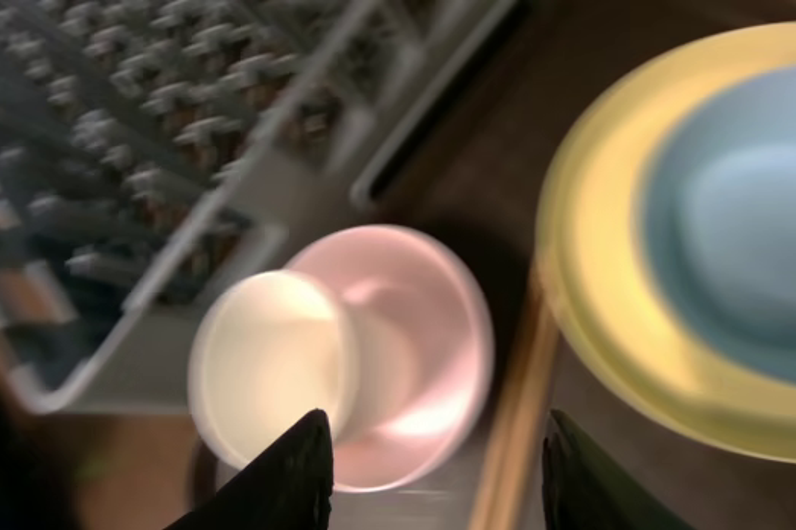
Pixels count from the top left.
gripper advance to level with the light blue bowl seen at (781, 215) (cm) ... 13.4
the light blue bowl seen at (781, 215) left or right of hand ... right
